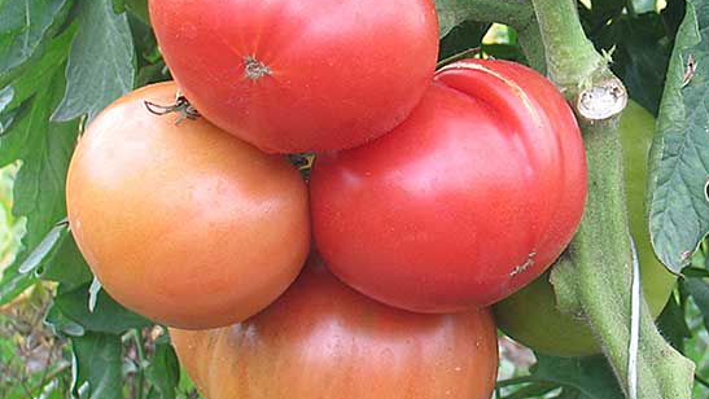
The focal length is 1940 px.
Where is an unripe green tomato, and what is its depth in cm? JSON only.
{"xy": [655, 277], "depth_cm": 60.5}
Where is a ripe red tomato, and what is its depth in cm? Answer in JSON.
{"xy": [345, 385], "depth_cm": 54.7}
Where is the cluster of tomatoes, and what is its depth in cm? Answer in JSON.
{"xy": [323, 126], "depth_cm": 50.7}
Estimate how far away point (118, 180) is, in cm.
52.2
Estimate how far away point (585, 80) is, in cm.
56.4
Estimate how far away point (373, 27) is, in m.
0.503
